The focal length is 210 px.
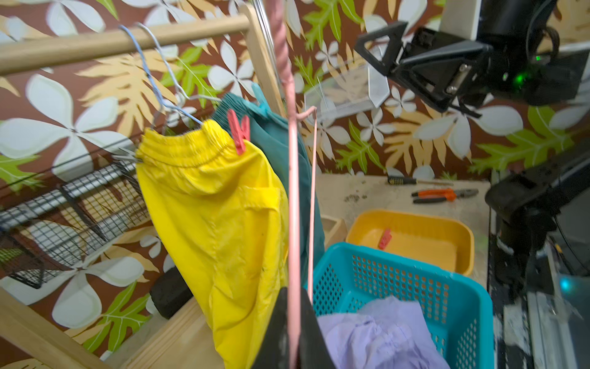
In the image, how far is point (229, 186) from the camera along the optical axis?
0.308 metres

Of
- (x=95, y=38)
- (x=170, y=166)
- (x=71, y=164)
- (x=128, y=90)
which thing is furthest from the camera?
(x=128, y=90)

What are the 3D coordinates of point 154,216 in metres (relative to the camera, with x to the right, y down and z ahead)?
(-0.288, 0.066, 0.428)

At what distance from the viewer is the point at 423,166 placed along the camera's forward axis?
76.3 cm

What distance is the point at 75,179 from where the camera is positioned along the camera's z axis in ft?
1.556

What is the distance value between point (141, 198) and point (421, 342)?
71.4cm

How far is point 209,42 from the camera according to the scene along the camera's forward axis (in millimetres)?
708

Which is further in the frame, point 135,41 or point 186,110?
point 186,110

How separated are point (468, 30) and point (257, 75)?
1.300 ft

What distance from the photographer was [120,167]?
532 mm

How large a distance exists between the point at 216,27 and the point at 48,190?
0.501m

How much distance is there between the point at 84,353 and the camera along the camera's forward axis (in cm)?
31.4

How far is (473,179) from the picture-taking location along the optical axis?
2.253ft

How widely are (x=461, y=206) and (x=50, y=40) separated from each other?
0.843 metres

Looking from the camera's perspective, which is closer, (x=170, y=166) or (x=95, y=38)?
(x=95, y=38)

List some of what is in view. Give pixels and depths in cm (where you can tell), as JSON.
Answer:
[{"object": "pink hanger", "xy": [293, 191]}, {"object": "loose red-pink clothespin", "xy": [385, 239], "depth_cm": 54.4}]

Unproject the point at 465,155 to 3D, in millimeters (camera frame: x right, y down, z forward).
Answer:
(552, -82, 663)

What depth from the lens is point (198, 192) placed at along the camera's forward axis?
12.93 inches
